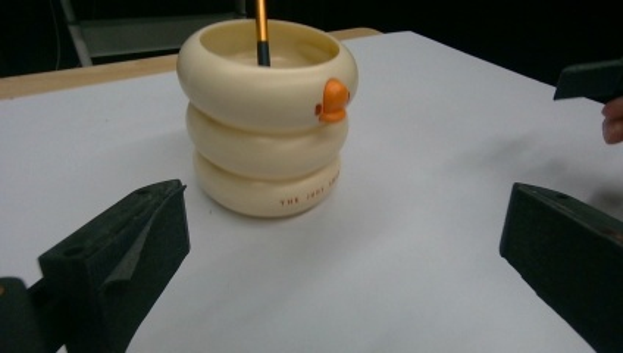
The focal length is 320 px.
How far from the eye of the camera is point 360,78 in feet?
1.309

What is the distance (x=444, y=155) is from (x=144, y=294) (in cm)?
27.5

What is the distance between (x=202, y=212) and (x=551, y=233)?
0.183 m

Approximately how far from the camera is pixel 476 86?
42.8 cm

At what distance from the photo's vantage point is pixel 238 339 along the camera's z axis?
0.149 m

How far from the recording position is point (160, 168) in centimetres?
23.3

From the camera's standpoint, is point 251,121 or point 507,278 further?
point 507,278

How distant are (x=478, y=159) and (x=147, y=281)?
0.293 metres

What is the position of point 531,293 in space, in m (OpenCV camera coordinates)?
(0.131, 0.070, 0.187)

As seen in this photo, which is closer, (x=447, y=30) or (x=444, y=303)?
(x=444, y=303)

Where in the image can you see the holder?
(266, 118)

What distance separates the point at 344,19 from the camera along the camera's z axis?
1.431 metres

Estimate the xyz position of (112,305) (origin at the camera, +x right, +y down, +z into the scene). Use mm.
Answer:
(-37, 24, 58)

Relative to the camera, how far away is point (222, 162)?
17.9cm

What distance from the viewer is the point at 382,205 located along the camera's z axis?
230 millimetres

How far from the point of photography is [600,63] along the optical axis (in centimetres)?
21.9

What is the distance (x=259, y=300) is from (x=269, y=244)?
0.036 metres

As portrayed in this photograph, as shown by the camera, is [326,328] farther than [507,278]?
No
